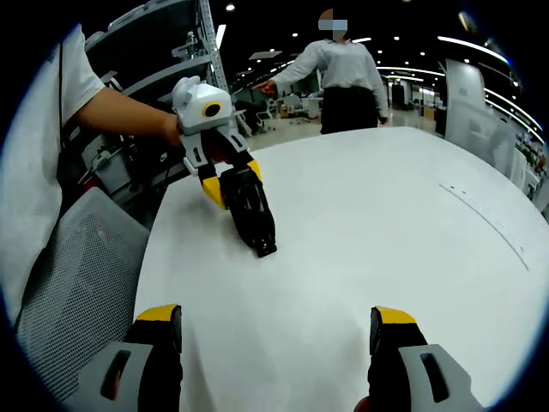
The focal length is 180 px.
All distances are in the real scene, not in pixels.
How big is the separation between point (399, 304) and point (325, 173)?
0.925 feet

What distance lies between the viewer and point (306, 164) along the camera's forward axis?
0.411 m

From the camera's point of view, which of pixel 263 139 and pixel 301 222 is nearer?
pixel 301 222

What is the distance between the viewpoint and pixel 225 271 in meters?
0.207

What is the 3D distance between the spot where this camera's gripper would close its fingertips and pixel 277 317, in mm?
39

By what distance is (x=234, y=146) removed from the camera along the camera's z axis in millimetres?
256

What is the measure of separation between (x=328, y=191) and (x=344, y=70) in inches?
41.74

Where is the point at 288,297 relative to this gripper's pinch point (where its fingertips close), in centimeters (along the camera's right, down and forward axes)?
(0.8, 1.6, 4.0)

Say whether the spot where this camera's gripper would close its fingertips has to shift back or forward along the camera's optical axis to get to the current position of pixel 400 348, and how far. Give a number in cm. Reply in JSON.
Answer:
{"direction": "back", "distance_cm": 7.2}

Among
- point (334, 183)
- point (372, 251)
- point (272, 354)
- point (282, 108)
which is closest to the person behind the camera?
point (272, 354)

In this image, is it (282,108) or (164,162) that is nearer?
(164,162)

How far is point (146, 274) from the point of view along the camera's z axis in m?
0.221

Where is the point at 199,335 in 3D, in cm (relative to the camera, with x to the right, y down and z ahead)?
(-7.7, 11.8, 14.2)

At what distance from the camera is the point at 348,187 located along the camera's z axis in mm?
297

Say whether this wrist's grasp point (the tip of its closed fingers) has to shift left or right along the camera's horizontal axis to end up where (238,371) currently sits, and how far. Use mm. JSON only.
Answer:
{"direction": "left", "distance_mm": 37}

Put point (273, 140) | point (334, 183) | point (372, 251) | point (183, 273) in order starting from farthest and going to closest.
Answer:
point (273, 140), point (334, 183), point (183, 273), point (372, 251)

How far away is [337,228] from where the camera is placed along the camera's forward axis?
0.224 meters

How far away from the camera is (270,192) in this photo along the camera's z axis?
13.29 inches

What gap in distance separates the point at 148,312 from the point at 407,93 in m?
6.320

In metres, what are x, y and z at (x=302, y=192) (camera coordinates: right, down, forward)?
(0.045, -0.043, 0.313)

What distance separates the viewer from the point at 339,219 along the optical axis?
23.7 centimetres

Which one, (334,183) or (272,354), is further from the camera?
(334,183)

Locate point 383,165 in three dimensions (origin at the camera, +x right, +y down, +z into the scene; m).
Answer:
(0.240, -0.117, 0.345)

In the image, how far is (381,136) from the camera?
1.770ft

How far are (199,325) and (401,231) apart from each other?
0.855 feet

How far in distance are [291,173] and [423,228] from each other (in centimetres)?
28.0

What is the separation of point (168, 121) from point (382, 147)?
1.762 feet
